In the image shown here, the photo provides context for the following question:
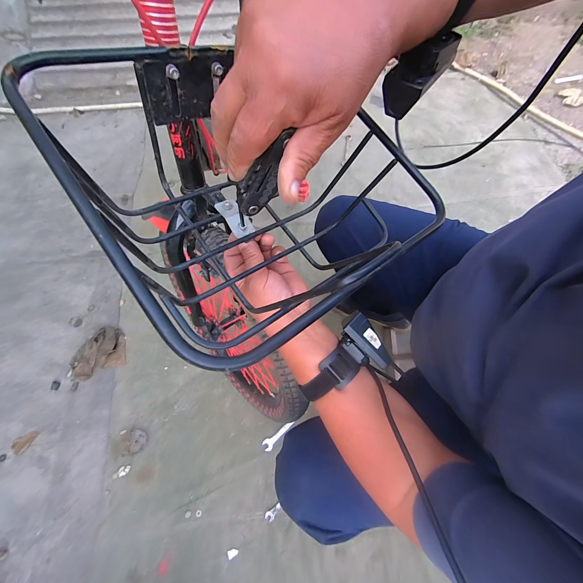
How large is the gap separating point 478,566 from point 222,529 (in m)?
0.696

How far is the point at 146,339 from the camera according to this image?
32.99 inches

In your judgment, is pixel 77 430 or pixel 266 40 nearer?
pixel 266 40

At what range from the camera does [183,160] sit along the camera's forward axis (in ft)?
1.097

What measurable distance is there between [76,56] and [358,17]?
18.9 cm

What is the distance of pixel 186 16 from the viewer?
0.425 m

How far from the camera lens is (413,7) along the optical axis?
15.7 centimetres

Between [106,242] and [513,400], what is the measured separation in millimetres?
275

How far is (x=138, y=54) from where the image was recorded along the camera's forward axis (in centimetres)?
20.0

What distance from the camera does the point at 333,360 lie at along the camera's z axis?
0.289m

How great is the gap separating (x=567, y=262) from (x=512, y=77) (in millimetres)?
1711

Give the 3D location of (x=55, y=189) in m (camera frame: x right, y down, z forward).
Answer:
(-0.967, -0.420, 1.074)

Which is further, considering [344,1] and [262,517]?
[262,517]

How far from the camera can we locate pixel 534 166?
107.2cm

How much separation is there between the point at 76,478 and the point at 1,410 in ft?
0.986

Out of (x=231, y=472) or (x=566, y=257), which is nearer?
(x=566, y=257)

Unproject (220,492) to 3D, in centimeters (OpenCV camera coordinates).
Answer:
(-18.3, 52.0, 67.8)

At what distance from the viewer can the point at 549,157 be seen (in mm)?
1101

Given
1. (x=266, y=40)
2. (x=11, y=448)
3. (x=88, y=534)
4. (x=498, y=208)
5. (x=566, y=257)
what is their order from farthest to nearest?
(x=498, y=208), (x=11, y=448), (x=88, y=534), (x=566, y=257), (x=266, y=40)

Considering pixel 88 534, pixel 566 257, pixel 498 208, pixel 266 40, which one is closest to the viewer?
pixel 266 40

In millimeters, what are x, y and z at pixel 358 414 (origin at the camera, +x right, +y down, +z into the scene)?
(69, 127, 271)

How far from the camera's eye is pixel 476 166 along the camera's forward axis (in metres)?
1.066

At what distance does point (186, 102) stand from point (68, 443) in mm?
897
